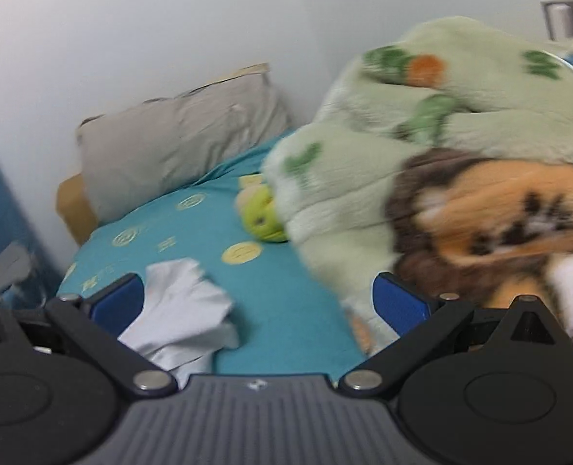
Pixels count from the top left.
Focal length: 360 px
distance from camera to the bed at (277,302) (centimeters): 48.3
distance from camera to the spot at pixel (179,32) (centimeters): 105.6
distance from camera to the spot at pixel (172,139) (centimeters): 98.6
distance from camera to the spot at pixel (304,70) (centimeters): 124.1
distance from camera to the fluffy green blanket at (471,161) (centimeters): 18.7
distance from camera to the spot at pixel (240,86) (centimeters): 105.0
